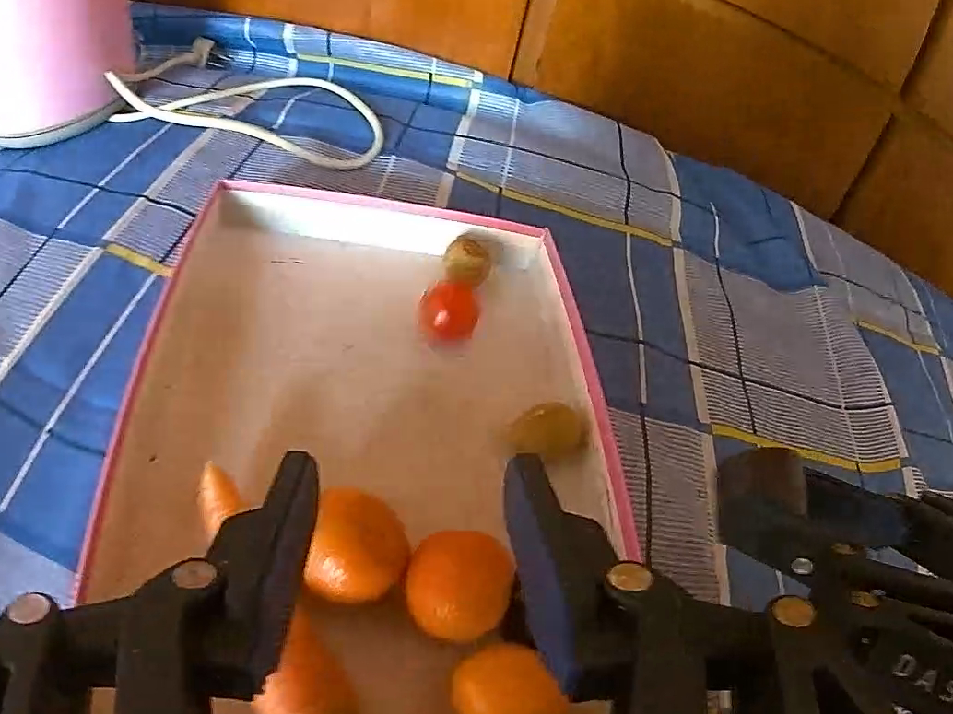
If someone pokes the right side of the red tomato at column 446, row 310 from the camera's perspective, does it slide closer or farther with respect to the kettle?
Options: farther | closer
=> closer
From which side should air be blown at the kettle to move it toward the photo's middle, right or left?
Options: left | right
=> left
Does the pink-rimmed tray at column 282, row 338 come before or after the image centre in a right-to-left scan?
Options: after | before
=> after
